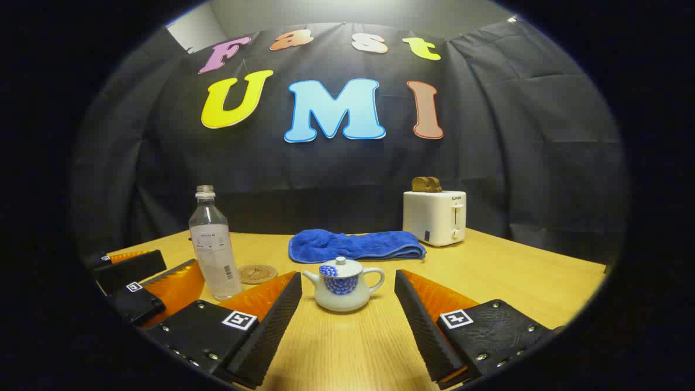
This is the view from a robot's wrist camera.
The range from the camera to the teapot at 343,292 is 21.9 cm.
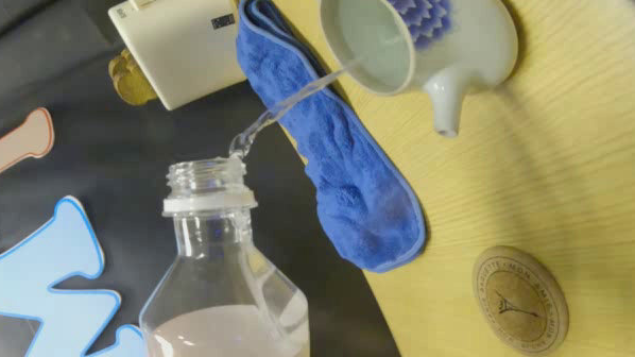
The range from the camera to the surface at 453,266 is 30.0 cm.
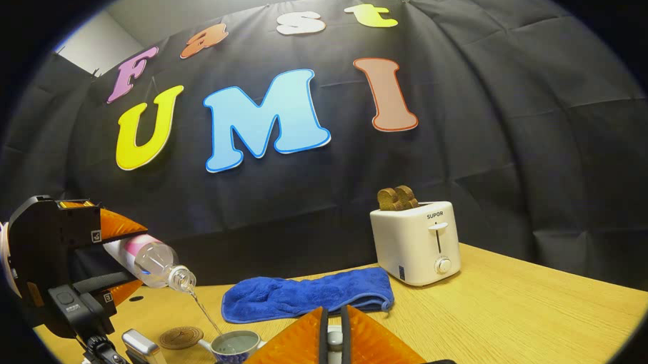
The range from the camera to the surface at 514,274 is 26.4 cm.
